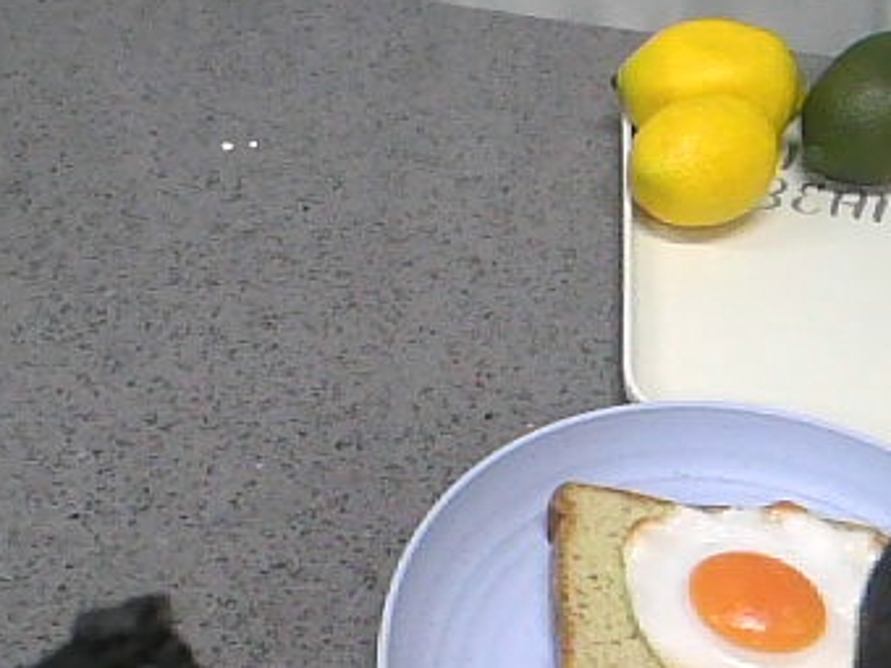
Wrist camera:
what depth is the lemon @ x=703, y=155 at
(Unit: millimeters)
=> Around 551 mm.
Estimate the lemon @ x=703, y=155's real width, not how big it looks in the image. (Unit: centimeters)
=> Probably around 6.5 cm.
